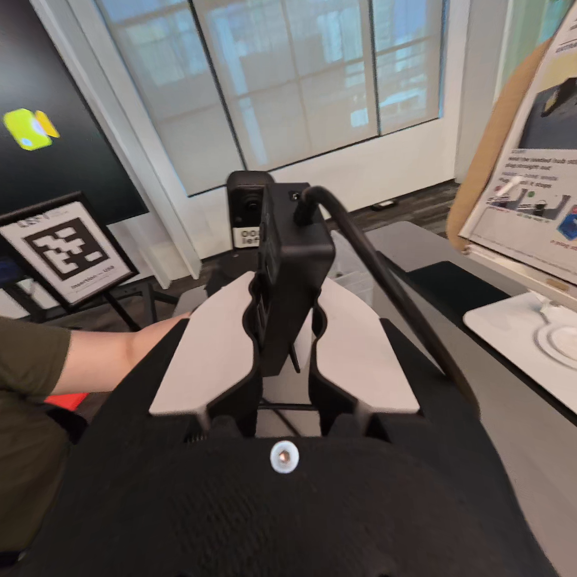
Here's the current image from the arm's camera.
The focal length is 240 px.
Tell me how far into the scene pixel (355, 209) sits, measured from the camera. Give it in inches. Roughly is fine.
roughly 119 in
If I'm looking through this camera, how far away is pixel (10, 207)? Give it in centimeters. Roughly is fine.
roughly 116 cm
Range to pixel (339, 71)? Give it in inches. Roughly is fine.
roughly 94 in
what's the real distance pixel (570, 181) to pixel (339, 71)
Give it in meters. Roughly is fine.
roughly 2.98 m
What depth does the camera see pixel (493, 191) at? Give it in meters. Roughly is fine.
roughly 0.31 m
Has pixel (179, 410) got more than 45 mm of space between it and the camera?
yes
